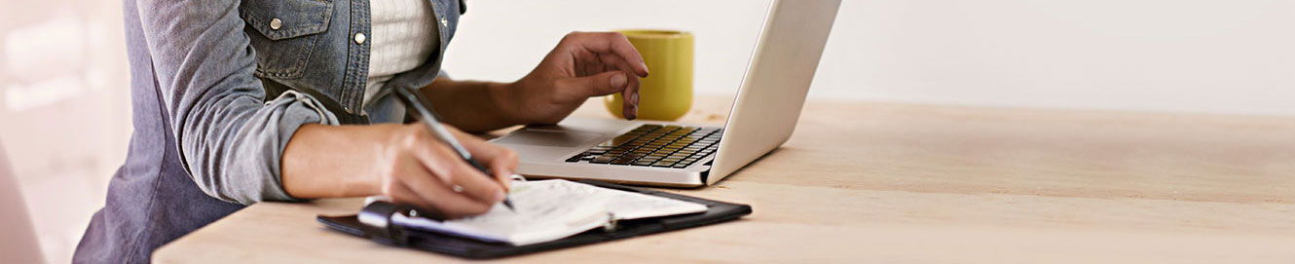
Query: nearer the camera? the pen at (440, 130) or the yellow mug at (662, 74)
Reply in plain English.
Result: Going with the pen.
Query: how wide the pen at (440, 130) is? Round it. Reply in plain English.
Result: About 1 cm across.
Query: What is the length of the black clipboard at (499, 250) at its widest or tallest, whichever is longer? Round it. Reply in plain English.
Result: Roughly 31 cm.
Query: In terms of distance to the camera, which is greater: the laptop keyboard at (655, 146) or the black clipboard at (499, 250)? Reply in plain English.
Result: Farther: the laptop keyboard
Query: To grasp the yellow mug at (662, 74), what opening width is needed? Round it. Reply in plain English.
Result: The yellow mug at (662, 74): about 10 cm.
